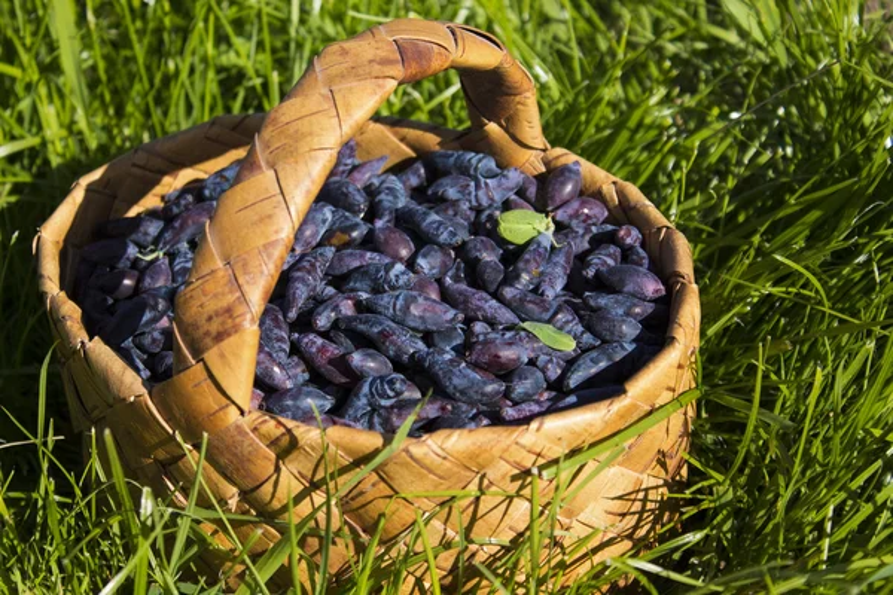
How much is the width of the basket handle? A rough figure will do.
2cm
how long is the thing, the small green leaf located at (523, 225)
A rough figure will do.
2cm
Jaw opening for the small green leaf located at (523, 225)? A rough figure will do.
1cm
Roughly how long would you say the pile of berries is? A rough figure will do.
19cm
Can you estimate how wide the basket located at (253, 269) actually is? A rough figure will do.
19cm
